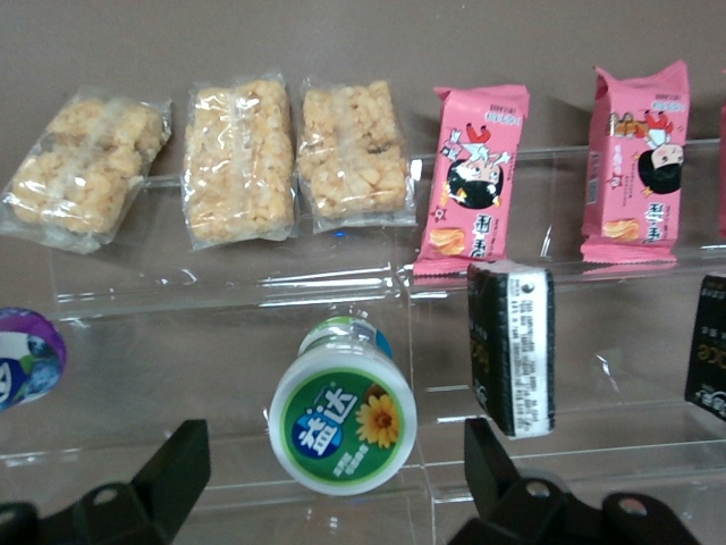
* **the black packet left/right of gripper:** Right.
* **forward distance from the jaw tips along the approach axis to the black packet:** 4 cm.
* **depth to the green gum:** 16 cm.
